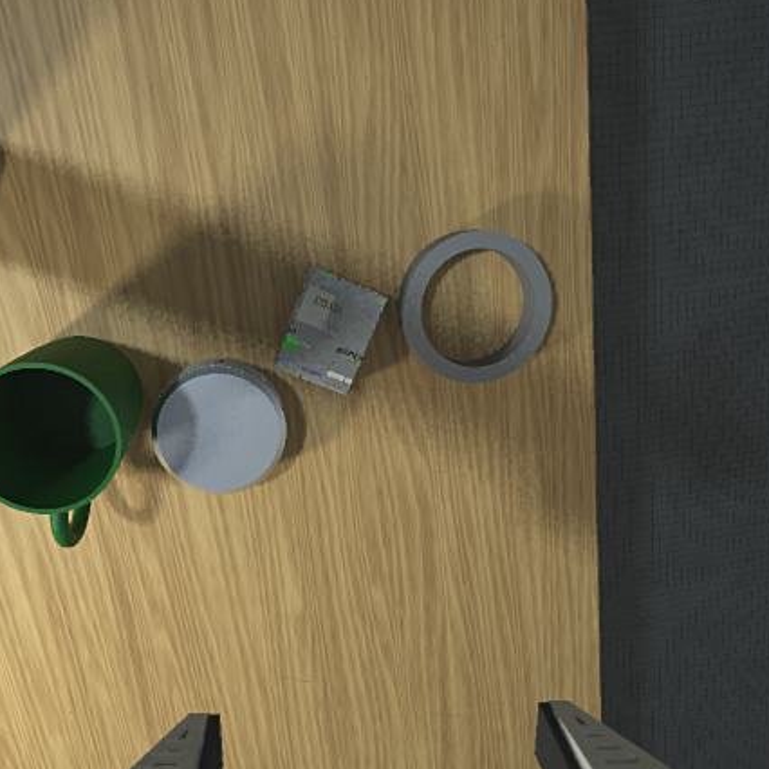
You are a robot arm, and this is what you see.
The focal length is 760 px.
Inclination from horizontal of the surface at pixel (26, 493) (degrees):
90°
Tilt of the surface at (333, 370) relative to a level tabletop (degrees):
0°
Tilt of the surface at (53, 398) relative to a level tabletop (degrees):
0°
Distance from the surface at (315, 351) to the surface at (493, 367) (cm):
12 centimetres
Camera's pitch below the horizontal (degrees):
74°
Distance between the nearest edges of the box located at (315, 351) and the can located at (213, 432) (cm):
1 centimetre
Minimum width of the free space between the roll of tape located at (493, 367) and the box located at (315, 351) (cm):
1 centimetre
